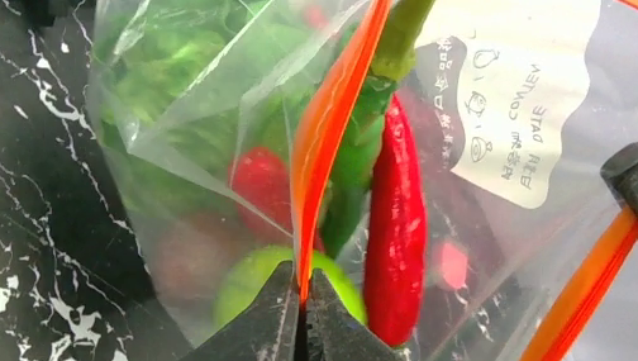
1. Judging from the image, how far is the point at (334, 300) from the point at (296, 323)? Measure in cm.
1.3 cm
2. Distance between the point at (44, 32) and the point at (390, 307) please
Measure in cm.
32.3 cm
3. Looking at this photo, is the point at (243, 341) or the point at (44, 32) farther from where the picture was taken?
The point at (44, 32)
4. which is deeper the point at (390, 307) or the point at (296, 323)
The point at (390, 307)
